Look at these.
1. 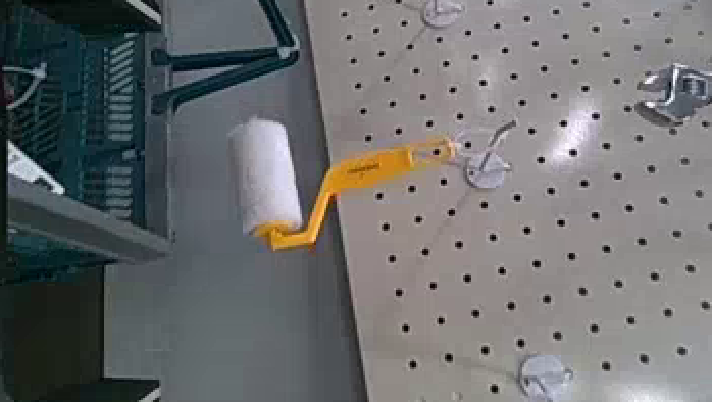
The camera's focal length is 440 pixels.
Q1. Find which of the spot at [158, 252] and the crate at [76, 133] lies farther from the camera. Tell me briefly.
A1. The crate at [76, 133] is further away.

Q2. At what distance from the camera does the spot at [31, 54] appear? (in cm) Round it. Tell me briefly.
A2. Estimated at 40 centimetres.

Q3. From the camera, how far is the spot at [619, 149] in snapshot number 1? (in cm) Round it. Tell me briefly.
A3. 37 centimetres.

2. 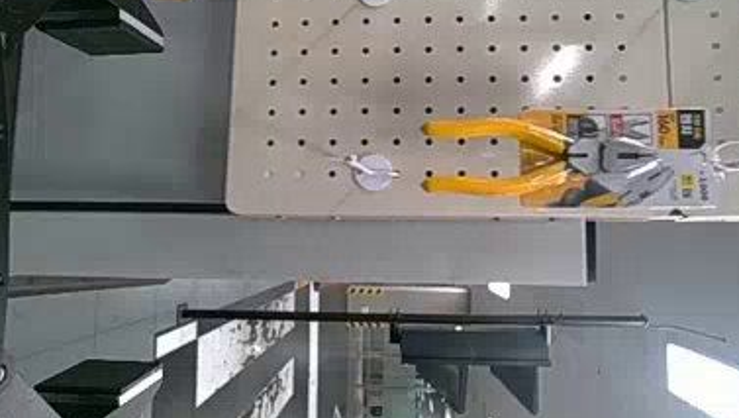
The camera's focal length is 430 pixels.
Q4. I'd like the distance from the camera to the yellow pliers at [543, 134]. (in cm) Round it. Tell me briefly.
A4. Maybe 29 centimetres.

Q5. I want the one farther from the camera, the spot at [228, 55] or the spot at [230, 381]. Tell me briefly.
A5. It would be the spot at [230, 381].

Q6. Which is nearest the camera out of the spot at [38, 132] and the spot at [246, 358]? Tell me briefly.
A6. The spot at [38, 132], by the look of it.

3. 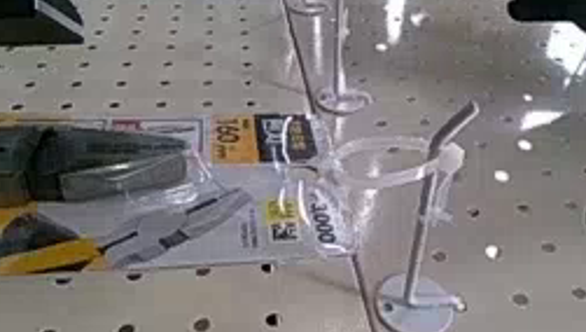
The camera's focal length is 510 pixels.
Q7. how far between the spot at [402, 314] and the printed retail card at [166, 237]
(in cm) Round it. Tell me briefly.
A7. It's about 11 centimetres.

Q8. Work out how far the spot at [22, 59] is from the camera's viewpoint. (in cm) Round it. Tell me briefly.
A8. The depth is 38 centimetres.

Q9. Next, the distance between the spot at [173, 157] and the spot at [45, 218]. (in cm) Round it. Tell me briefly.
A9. ~4 centimetres

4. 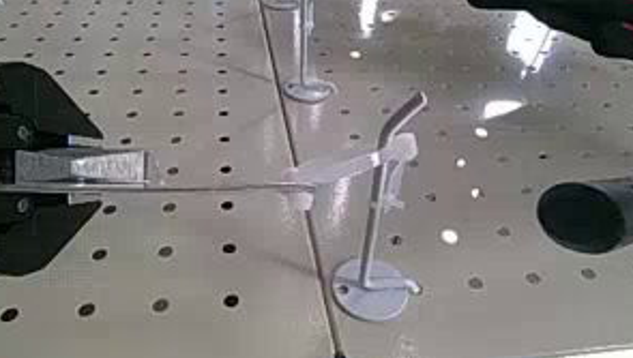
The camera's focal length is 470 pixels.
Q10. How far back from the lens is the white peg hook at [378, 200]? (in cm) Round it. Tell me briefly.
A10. Maybe 16 centimetres.

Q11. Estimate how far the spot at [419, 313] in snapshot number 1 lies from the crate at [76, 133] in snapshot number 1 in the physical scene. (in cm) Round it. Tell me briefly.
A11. I get 31 centimetres.

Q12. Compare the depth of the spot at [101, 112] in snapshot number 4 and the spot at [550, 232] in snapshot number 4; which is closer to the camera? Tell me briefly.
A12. The spot at [550, 232] in snapshot number 4 is nearer.

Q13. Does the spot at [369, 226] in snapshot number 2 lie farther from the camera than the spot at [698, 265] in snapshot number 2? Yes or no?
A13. No.

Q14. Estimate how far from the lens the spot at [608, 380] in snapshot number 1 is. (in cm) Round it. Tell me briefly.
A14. It's roughly 32 centimetres from the lens.

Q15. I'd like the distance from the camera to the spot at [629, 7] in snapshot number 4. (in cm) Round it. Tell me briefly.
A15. It's 29 centimetres away.

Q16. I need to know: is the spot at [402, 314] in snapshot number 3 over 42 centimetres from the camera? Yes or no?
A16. No.

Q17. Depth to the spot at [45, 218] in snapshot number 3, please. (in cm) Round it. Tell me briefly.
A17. Close to 13 centimetres.

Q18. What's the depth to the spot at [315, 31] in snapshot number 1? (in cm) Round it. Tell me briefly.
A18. Estimated at 46 centimetres.

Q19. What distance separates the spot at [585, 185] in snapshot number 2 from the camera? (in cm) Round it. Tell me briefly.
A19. Its depth is about 29 centimetres.

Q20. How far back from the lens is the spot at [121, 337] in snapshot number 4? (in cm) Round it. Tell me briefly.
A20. About 18 centimetres.

